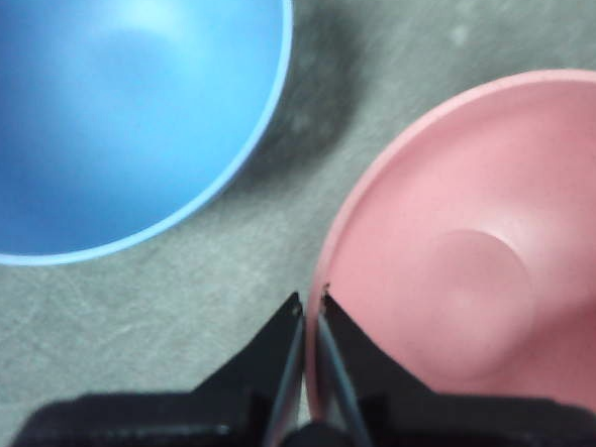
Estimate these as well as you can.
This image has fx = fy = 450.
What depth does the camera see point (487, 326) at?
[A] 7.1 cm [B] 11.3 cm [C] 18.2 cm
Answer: C
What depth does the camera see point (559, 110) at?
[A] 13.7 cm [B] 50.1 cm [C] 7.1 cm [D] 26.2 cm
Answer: A
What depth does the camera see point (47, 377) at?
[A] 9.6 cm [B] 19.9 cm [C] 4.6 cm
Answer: B
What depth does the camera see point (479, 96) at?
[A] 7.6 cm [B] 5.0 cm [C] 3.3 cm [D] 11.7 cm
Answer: D
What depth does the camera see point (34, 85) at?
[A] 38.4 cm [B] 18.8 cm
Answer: B
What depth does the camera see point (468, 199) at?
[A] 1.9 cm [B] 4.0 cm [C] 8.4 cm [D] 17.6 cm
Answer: D
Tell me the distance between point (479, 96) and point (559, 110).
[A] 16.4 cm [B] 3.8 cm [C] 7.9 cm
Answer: B
